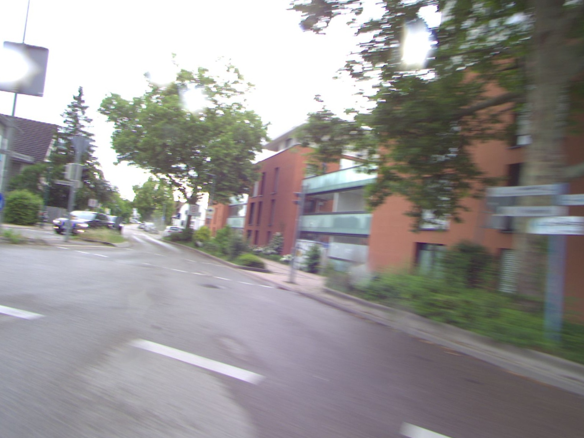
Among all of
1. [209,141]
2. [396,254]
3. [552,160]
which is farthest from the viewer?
[209,141]

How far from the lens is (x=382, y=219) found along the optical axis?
19817 millimetres

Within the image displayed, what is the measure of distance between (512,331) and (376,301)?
297 cm

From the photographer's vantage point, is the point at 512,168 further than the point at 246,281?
Yes

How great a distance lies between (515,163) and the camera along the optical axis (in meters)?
13.5

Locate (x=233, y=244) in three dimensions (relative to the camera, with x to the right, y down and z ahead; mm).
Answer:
(-2668, 1114, 17170)

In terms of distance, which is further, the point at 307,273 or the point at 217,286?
the point at 307,273

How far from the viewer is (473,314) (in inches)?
256

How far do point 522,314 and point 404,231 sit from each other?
1169cm

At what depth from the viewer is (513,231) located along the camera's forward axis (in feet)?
44.4

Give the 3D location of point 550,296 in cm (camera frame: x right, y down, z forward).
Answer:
(429, 125, 652)

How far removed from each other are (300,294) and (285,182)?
76.7 feet

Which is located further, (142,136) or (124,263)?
(142,136)

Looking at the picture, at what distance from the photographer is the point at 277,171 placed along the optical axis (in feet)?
116

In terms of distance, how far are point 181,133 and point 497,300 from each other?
85.6 ft

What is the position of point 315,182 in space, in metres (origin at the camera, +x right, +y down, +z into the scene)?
(1.73, -2.67, 29.14)

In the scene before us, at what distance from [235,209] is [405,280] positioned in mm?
46127

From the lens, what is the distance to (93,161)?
4468 centimetres

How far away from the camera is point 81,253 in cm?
1186

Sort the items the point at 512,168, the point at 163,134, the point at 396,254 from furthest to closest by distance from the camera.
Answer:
1. the point at 163,134
2. the point at 396,254
3. the point at 512,168

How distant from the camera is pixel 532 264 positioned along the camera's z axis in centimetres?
670

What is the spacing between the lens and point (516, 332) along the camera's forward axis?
5.72 m

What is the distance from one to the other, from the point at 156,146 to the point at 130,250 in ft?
38.1
